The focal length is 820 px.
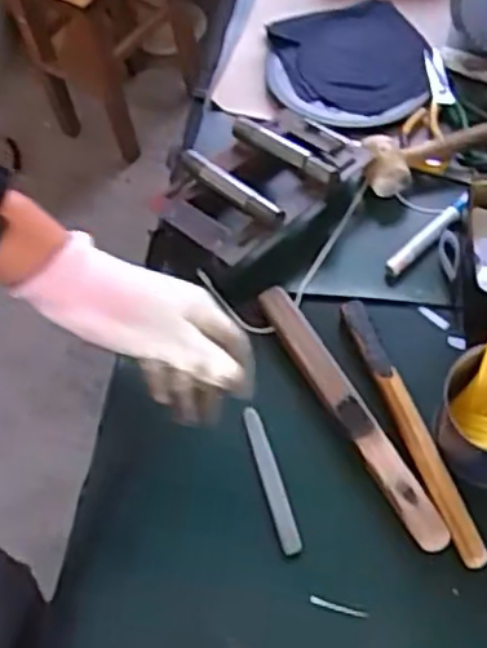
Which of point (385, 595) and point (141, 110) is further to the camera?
point (141, 110)

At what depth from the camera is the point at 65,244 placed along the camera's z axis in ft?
1.65

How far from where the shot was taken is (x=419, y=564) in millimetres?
650

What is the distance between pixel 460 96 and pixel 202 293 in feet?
1.71

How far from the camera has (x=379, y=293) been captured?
0.79 metres

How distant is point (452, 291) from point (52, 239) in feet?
1.35

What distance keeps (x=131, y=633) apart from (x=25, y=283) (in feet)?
0.99

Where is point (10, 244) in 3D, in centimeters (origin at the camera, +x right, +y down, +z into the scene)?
(-13.1, -4.7, 49.6)

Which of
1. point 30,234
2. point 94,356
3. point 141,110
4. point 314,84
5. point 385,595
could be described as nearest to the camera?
point 30,234

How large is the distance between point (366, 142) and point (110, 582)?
0.48 m

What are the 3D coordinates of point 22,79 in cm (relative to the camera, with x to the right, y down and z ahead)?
(-49.3, -56.1, 193.0)

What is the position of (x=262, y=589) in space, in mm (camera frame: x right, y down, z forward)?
(18, 208, 662)

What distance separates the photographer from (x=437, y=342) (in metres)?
0.76

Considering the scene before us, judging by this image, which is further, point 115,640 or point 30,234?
point 115,640

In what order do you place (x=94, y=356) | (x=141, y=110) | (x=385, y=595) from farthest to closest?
(x=141, y=110) > (x=94, y=356) > (x=385, y=595)

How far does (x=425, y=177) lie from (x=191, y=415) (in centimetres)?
40.8

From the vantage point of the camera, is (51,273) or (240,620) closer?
(51,273)

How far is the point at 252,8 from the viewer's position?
1038 mm

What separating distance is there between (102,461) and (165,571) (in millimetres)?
109

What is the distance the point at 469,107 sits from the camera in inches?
35.24

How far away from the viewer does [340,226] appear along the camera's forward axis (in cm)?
84.1

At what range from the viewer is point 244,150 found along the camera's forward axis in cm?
85.9

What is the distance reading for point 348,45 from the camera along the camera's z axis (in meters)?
0.95
